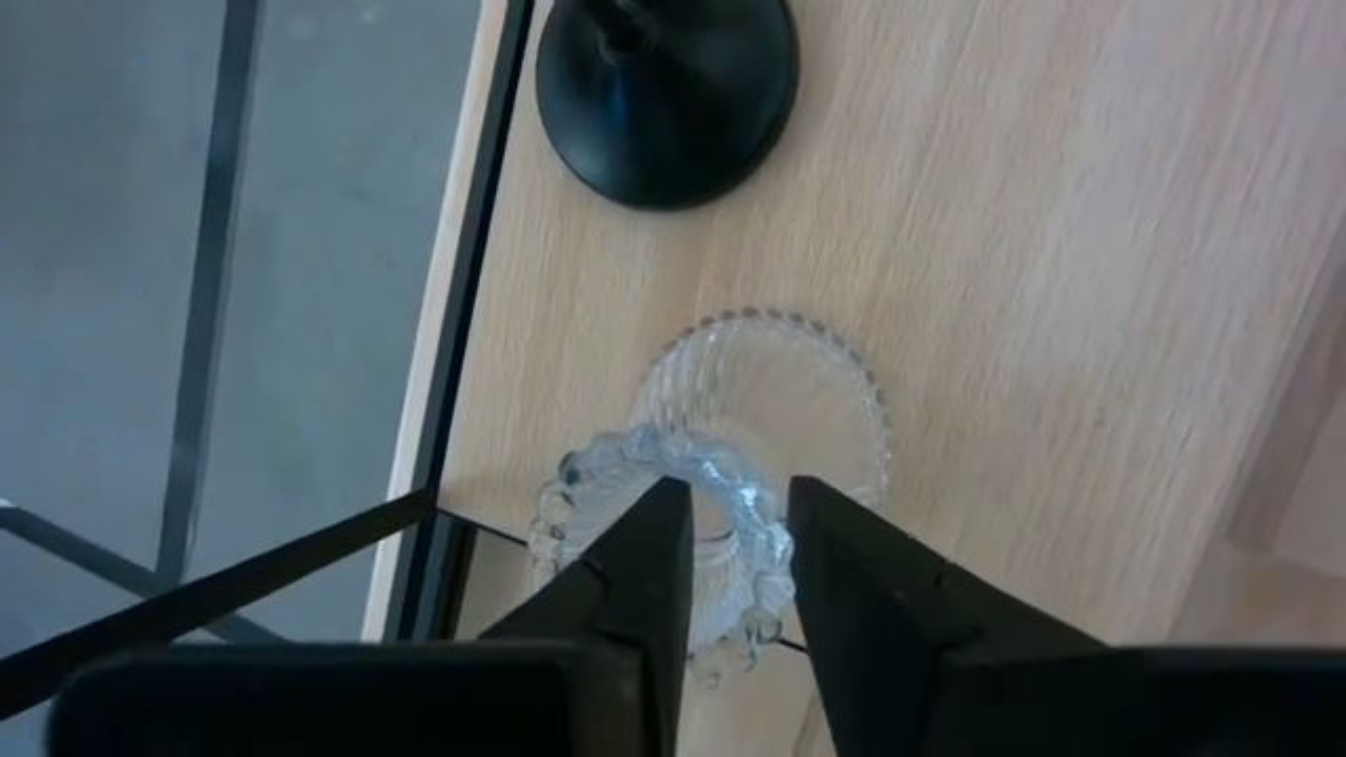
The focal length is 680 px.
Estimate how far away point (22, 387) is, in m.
1.549
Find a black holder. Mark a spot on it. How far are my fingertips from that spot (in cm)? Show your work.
Where the fingertips would meet: at (742, 504), depth ≈ 11.0 cm
Black holder: at (665, 72), depth ≈ 15.9 cm
Forward = object depth − fingertip depth = 15.9 − 11.0 = 4.9 cm
Right of the fingertips ≈ -1.3 cm
Down from the fingertips ≈ -9.3 cm
Straight-line distance = √(forward² + right² + down²) = √(4.9² + (-1.3)² + (-9.3)²) = 10.6 cm
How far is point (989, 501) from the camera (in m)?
0.165
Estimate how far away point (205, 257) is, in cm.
135.3
